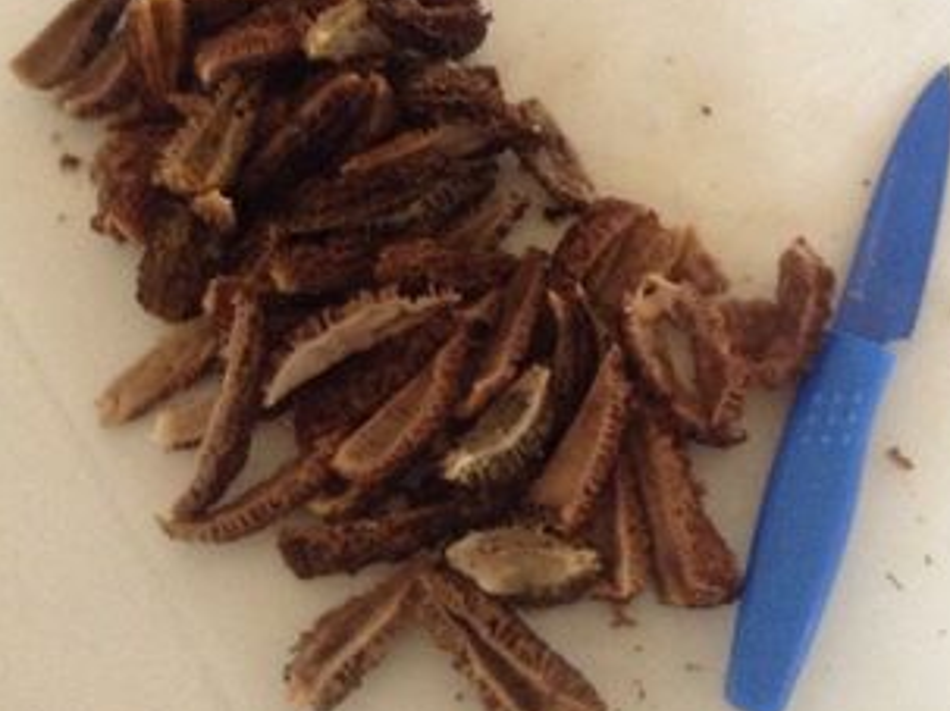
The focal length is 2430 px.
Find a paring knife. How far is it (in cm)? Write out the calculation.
Pixel: (838, 415)
Opposite edges: (744, 709), (945, 70)
Apparent size = sqrt((945 - 744)^2 + (709 - 70)^2) = 670 px
Actual size: about 19.2 cm
Distance from the camera = focal length * actual size / apparent size = 2430 * 19.2 / 670 = 69.6 cm
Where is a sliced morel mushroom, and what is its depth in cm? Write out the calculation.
Pixel: (230, 411)
Opposite edges: (199, 515), (258, 305)
Apparent size = sqrt((258 - 199)^2 + (515 - 305)^2) = 218 px
Actual size: about 6.3 cm
Distance from the camera = focal length * actual size / apparent size = 2430 * 6.3 / 218 = 70.2 cm
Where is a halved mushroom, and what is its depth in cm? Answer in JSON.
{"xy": [512, 671], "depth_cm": 67.5}
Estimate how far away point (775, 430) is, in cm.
71.6
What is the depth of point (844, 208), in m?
0.751
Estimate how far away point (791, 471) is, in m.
0.693
